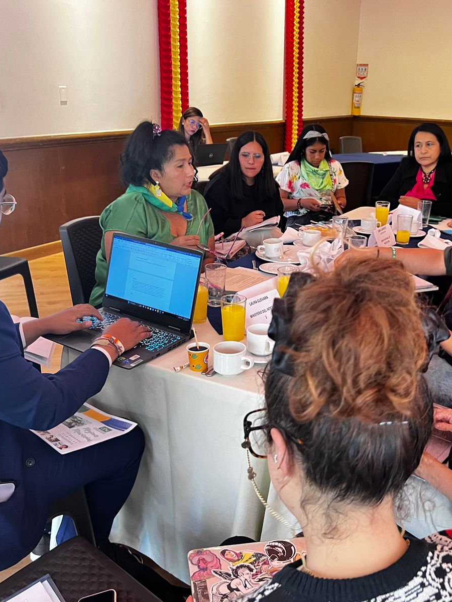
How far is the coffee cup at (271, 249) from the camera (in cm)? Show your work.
Edges: (272, 238), (272, 260)
True span ≈ 9.5 cm
Apparent span = 260 - 238 = 22 px
Focal length ≈ 560 px
Distance from the camera = focal length · true span / apparent span = 560 · 9.5 / 22 = 241.8 cm
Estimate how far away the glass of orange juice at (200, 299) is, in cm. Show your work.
Edges: (202, 281), (199, 323)
True span ≈ 13.7 cm
Apparent span = √((202 - 199)² + (323 - 281)²) = 42 px
Distance from the camera = focal length · true span / apparent span = 560 · 13.7 / 42 = 182.7 cm
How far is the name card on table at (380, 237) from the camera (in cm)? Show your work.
Edges: (368, 238), (395, 238)
True span ≈ 12.7 cm
Apparent span = 395 - 368 = 27 px
Distance from the camera = focal length · true span / apparent span = 560 · 12.7 / 27 = 263.4 cm
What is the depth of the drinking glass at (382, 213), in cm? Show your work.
Edges: (380, 200), (379, 227)
True span ≈ 13.9 cm
Apparent span = √((380 - 379)² + (227 - 200)²) = 27 px
Distance from the camera = focal length · true span / apparent span = 560 · 13.9 / 27 = 288.3 cm
